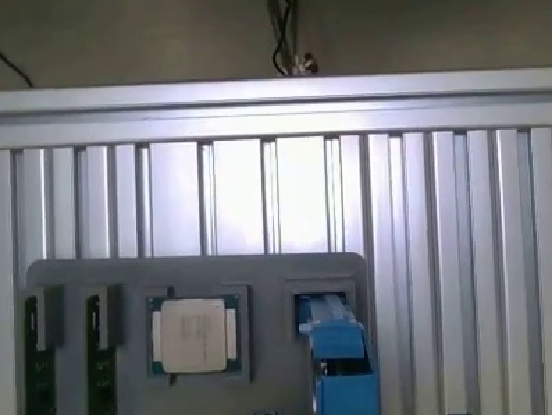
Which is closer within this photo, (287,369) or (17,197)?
(287,369)

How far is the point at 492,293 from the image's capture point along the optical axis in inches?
12.75

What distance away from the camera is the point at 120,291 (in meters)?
0.33

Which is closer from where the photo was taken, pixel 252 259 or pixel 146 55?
pixel 252 259

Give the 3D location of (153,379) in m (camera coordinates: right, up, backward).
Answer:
(-0.071, -0.100, -0.323)

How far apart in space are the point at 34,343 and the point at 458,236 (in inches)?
9.95

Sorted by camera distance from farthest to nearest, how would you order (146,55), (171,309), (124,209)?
(146,55)
(124,209)
(171,309)

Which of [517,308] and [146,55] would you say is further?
[146,55]

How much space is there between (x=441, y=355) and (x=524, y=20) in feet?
3.48

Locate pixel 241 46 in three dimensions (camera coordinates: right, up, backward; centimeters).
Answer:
(-7.3, 34.4, -118.5)

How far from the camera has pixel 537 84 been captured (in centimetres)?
32.8

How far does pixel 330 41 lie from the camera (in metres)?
1.17

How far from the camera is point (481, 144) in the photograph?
1.084 ft

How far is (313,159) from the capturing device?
1.109 ft

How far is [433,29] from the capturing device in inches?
45.64

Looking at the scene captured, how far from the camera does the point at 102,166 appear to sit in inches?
13.67

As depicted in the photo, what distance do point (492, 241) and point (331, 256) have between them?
0.327ft

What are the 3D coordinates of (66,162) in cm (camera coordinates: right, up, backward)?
(-12.9, 2.8, -34.9)

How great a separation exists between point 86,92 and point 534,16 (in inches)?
43.54

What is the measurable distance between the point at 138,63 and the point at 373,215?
98.4cm

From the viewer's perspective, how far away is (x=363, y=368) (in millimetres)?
176

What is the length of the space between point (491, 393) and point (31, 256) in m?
0.29

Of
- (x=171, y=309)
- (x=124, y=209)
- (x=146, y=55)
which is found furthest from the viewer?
(x=146, y=55)
